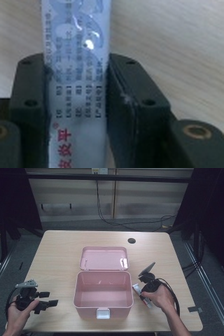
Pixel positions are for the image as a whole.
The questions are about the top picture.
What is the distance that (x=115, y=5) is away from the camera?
108 millimetres

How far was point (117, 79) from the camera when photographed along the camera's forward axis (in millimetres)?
88

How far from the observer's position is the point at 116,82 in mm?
87

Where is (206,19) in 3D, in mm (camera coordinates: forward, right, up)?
(114, 31, 21)

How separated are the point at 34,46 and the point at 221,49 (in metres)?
0.064

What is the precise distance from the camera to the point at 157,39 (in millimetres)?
115

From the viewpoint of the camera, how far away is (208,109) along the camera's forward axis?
12.3 centimetres

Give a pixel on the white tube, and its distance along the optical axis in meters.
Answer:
[74, 18], 0.087 meters

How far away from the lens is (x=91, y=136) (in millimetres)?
97

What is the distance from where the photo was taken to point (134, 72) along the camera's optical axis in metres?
0.090

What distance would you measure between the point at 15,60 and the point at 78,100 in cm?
3.5

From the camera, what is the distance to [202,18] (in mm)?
113

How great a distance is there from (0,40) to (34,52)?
0.54 inches

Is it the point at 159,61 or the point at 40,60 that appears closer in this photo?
the point at 40,60

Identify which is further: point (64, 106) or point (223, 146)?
point (64, 106)

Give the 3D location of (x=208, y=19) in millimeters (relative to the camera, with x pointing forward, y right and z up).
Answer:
(114, 31, 21)
